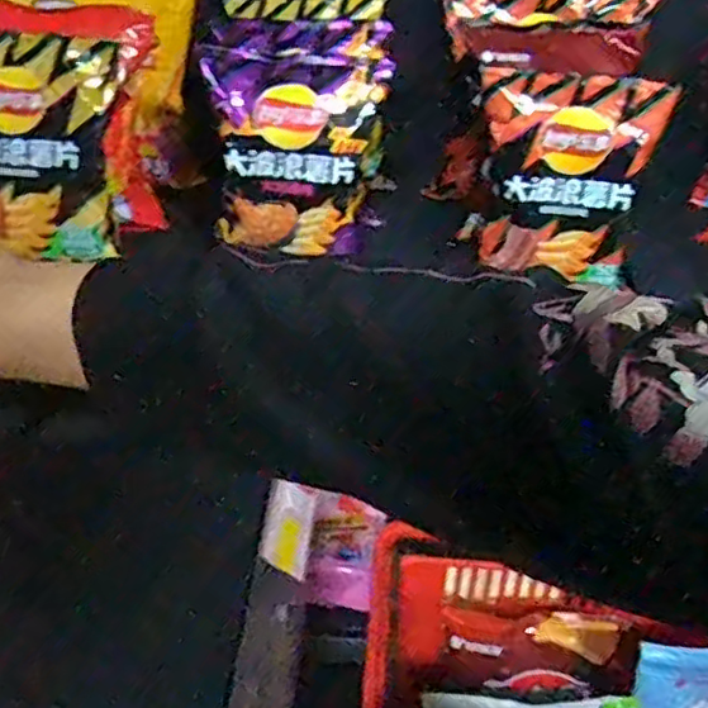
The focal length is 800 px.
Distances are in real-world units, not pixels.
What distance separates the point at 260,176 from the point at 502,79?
0.728ft

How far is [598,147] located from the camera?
2.186 feet

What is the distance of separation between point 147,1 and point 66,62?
173mm

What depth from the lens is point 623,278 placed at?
2.380ft

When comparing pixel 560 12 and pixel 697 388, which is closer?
pixel 697 388

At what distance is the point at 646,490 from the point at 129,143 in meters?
0.679

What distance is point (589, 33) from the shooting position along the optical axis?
2.334ft

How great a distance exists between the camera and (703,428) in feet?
0.776

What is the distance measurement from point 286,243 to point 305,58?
0.535ft

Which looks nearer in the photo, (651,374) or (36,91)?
(651,374)

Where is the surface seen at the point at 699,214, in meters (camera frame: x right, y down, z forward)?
(0.361, -0.145, 0.824)

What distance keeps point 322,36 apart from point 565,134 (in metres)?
0.250

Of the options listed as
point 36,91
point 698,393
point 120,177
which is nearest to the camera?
point 698,393

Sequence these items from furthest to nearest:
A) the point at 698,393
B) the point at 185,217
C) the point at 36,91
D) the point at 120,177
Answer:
the point at 185,217 → the point at 120,177 → the point at 36,91 → the point at 698,393

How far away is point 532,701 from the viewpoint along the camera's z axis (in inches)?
26.14

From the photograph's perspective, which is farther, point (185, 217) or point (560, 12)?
point (185, 217)

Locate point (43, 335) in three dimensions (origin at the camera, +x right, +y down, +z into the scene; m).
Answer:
(-0.124, -0.008, 0.322)

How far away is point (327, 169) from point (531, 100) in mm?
182

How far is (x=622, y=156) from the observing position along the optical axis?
0.684 metres

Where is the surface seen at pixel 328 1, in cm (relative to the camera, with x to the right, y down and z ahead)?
(-2.6, -36.0, 80.4)

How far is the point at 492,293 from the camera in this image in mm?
730

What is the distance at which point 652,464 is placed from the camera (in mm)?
242

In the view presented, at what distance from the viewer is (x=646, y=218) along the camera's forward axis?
84.2 centimetres
